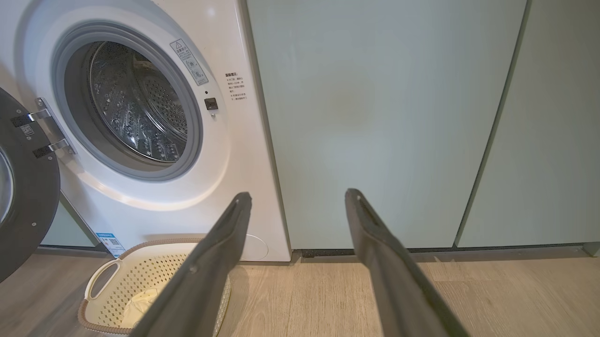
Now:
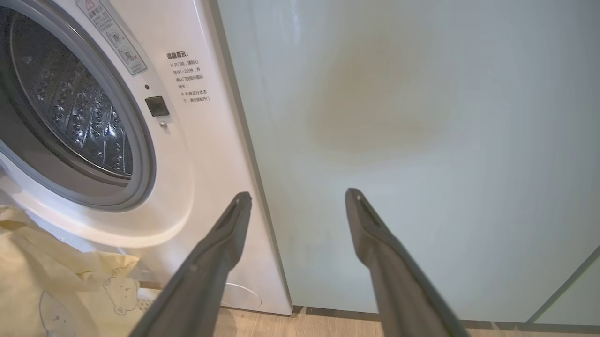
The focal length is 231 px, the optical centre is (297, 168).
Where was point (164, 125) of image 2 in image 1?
[213, 115]
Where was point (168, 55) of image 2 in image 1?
[226, 74]
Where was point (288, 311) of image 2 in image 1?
[288, 258]
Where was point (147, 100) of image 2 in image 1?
[205, 100]
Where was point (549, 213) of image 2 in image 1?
[441, 160]
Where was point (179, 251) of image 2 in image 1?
[210, 208]
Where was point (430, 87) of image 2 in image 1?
[361, 90]
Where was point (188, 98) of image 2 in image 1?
[234, 98]
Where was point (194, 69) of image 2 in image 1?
[239, 82]
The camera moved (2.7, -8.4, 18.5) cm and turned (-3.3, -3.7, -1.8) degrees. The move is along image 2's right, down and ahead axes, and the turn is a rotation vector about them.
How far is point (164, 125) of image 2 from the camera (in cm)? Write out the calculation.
Same point in image 1: (213, 115)
Lens distortion: small
Corrected for the turn = (213, 115) rotated by (3.3, 3.7, 1.8) degrees = (230, 100)
Parallax in x = 230 − 164 = 66 px
Pixels from centre = 230 − 297 = -67 px
Depth = (focal length × move right − pixels from centre × move ahead) / parallax = (231 × 2.7 − (-67) × 18.5) / 66 = (623.7 − (-1239.5)) / 66 = 1863.2 / 66 = 28.2 cm
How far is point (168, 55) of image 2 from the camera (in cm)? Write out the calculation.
Same point in image 1: (226, 74)
Lens distortion: small
Corrected for the turn = (226, 74) rotated by (3.3, 3.7, 1.8) degrees = (244, 58)
Parallax in x = 244 − 168 = 76 px
Pixels from centre = 244 − 297 = -53 px
Depth = (focal length × move right − pixels from centre × move ahead) / parallax = (231 × 2.7 − (-53) × 18.5) / 76 = (623.7 − (-980.5)) / 76 = 1604.2 / 76 = 21.1 cm
